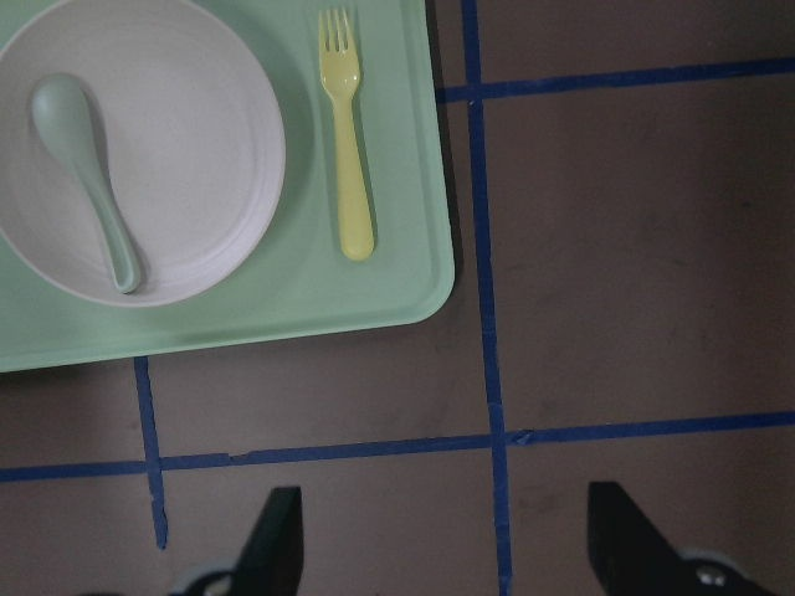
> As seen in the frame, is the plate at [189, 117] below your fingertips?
no
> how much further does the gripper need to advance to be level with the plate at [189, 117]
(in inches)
~9.3 inches
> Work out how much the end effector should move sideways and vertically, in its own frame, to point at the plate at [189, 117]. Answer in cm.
left 15.4 centimeters; up 15.5 centimeters
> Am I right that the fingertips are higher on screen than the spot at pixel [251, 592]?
yes
